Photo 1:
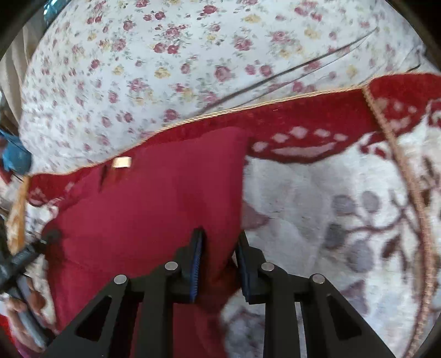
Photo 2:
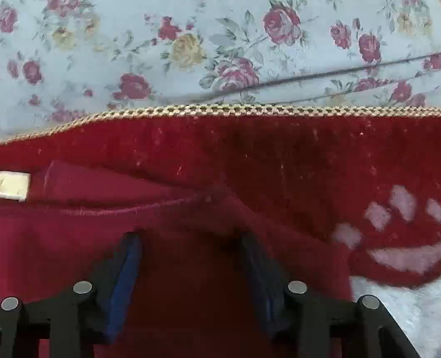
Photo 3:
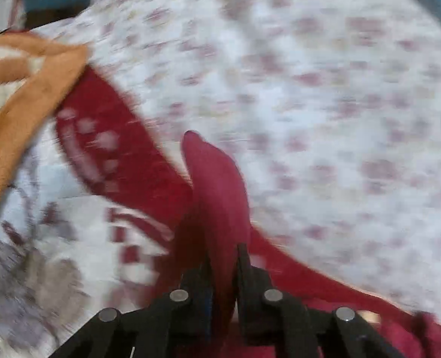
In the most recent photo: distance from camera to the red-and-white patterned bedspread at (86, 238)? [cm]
roughly 22.2 cm
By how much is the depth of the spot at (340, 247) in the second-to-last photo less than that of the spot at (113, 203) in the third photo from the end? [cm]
8.4 cm
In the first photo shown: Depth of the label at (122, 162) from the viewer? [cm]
roughly 25.9 cm
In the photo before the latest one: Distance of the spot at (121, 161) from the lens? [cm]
roughly 17.3 cm
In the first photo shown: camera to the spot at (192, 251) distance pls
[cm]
roughly 9.3 cm
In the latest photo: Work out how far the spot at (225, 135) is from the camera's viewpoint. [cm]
roughly 33.4 cm
